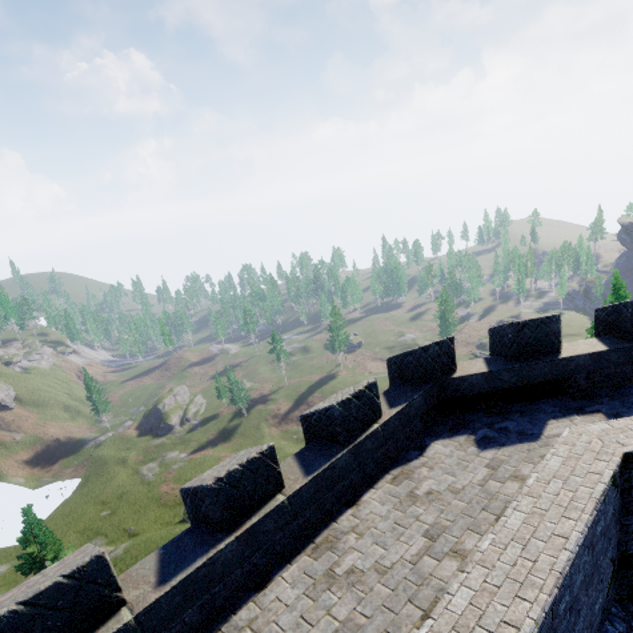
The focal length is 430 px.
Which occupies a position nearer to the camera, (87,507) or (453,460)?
(453,460)

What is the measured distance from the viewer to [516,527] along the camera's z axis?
17.7 feet

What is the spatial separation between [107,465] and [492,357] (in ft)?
245

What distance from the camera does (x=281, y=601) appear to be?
6211mm

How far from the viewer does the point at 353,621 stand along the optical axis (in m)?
5.62

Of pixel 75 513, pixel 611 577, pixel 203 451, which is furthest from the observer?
pixel 203 451

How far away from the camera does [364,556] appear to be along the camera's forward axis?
6.71 meters

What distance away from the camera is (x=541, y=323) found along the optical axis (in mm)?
10337

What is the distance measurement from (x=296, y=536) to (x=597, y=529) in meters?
4.73

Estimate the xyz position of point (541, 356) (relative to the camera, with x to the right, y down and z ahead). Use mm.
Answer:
(5752, 1075, 10530)

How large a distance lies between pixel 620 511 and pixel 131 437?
8463 centimetres

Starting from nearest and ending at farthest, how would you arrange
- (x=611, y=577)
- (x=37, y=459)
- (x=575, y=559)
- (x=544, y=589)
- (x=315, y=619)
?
(x=544, y=589) → (x=575, y=559) → (x=315, y=619) → (x=611, y=577) → (x=37, y=459)

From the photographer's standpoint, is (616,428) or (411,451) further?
(411,451)

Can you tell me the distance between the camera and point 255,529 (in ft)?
21.6

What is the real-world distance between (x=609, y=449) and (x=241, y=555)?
6.17 metres

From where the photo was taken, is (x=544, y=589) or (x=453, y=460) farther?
(x=453, y=460)

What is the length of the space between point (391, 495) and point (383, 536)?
113 cm

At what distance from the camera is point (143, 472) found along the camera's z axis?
67709mm

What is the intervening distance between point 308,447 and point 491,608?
4713mm

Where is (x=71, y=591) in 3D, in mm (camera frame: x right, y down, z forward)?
(-3001, 3391, 5065)

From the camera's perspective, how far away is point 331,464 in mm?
7789

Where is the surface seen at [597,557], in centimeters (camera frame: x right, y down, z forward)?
(410, 353, 567)

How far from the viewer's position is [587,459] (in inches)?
253
